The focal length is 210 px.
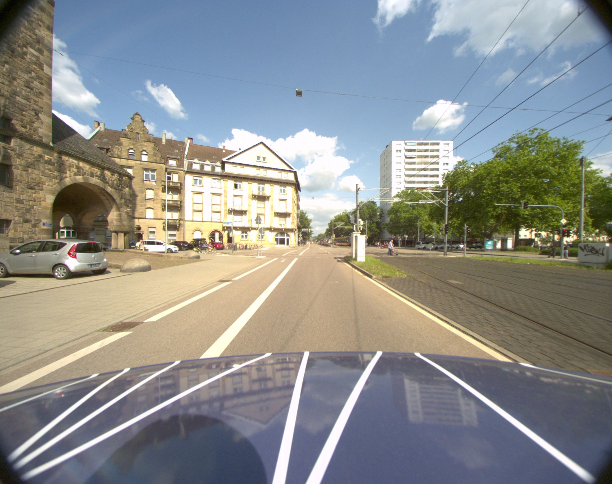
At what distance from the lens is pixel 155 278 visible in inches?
391

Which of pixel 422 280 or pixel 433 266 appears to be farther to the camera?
pixel 433 266

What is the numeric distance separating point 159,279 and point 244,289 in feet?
15.4

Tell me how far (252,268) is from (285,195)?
3841cm

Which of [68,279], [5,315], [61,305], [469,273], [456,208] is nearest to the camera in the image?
[5,315]

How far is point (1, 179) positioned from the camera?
10732 mm

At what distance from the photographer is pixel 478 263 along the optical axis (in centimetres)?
1557

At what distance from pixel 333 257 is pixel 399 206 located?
6111cm

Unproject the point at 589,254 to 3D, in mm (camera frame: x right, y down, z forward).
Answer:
(15903, 557, 12117)

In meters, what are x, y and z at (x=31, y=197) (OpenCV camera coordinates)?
(-14.61, -2.47, 11.40)

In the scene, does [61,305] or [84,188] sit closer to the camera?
[61,305]

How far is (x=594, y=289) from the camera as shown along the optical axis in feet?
23.8

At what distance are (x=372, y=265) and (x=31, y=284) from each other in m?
14.8

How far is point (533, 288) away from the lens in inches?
290

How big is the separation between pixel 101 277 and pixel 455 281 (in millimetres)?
15395

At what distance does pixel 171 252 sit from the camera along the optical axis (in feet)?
93.9

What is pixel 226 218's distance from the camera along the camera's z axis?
149 ft

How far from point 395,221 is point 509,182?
144ft

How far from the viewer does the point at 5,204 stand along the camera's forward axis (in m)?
10.4

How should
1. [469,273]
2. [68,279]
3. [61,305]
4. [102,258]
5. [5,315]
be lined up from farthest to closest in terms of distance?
[469,273] > [102,258] > [68,279] > [61,305] > [5,315]

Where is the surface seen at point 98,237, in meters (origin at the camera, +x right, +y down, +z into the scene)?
(-36.29, -1.21, 37.30)

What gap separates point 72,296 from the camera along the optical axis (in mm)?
6629

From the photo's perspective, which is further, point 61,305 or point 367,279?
point 367,279
